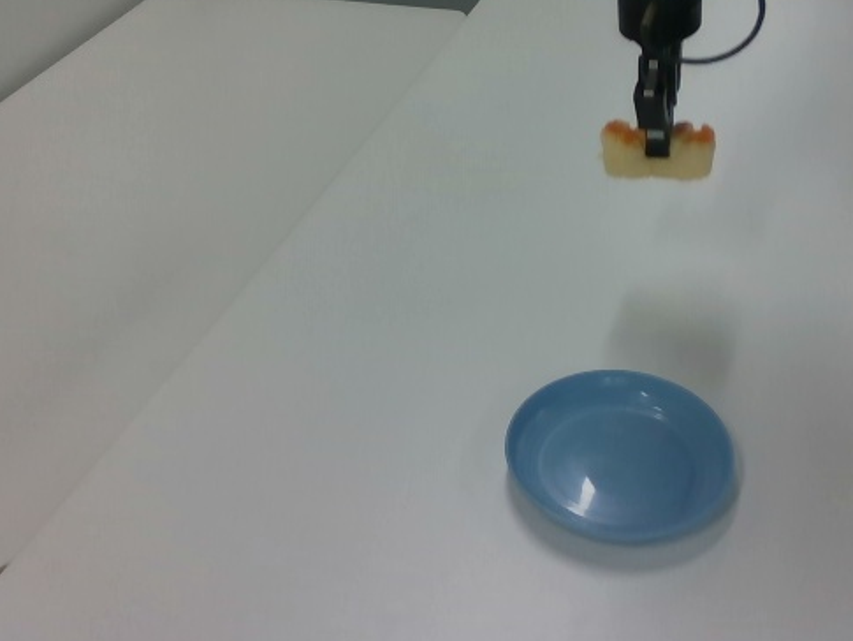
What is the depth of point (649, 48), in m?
0.965
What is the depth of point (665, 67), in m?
0.976
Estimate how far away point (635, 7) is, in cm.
95.1
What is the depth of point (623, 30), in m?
0.977
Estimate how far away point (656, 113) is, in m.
0.984
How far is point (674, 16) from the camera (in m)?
0.945
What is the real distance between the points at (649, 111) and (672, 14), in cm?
9.0
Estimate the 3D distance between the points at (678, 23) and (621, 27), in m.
0.053
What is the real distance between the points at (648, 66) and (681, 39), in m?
0.037
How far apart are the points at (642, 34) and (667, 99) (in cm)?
7.7
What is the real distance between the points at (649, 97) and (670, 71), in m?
0.046
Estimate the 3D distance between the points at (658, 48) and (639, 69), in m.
0.041
